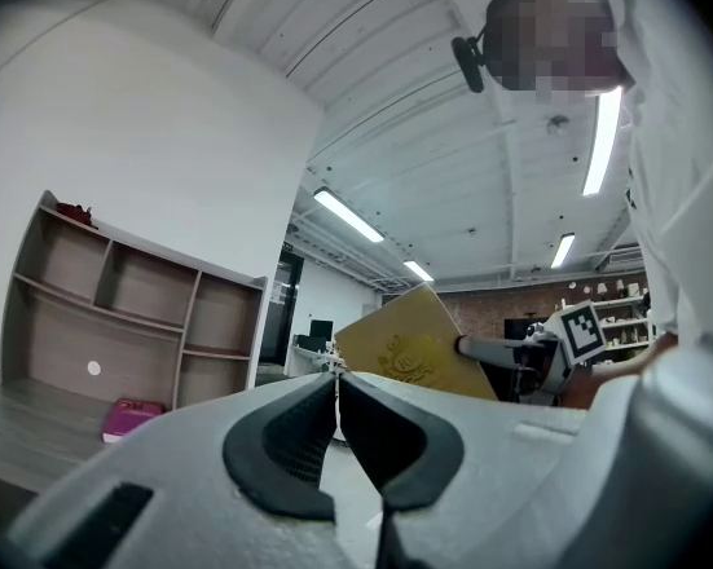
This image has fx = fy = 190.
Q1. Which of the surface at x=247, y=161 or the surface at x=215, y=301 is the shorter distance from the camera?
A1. the surface at x=215, y=301

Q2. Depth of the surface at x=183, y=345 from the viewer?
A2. 18.8 in

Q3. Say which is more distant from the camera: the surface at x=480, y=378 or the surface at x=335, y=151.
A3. the surface at x=335, y=151

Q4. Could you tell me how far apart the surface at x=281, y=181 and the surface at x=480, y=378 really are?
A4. 45.9 in

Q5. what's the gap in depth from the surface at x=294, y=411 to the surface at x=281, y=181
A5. 35.2 in

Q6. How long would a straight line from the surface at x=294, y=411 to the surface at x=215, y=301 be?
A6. 32.2 in

